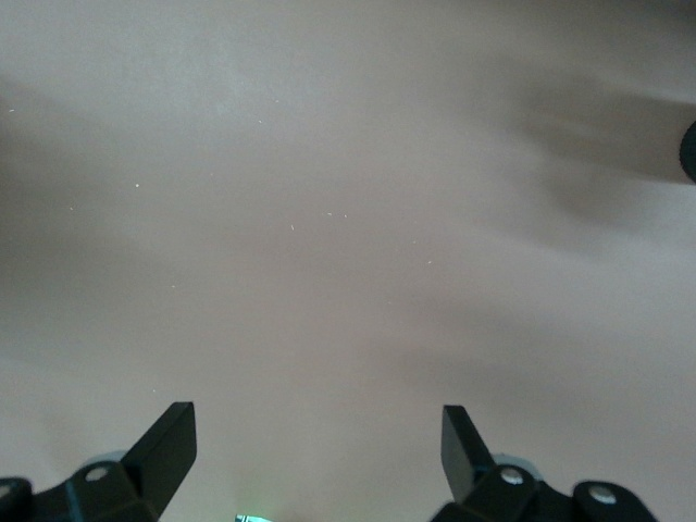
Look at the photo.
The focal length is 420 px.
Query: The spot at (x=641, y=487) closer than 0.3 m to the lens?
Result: no
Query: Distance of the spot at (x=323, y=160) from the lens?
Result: 0.555 m
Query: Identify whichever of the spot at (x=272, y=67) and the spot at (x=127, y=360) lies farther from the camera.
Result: the spot at (x=127, y=360)
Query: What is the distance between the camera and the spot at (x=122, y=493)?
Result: 0.099 m
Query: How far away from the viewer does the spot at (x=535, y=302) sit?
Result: 0.583 m
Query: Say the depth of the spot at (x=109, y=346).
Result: 0.624 m
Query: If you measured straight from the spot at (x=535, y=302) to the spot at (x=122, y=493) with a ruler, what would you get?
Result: 0.575 m
